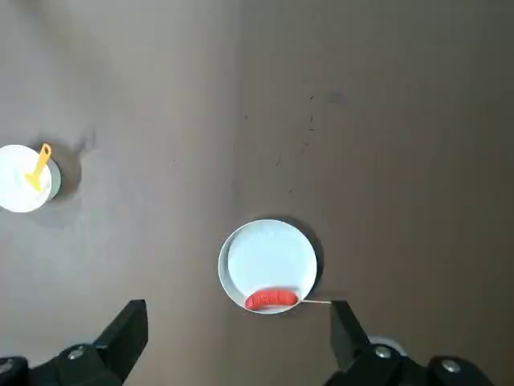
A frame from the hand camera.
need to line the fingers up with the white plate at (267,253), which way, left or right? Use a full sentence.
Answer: In this image, the white plate at (267,253) sits on the gripper's right.
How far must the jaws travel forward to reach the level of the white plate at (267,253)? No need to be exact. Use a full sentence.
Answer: Along the tool axis, the white plate at (267,253) sits beyond the tool tip by 0.42 m.
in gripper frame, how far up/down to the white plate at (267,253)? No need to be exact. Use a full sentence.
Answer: The up/down move of the end effector in its own frame that lines it up with the white plate at (267,253) is 0.11 m down.
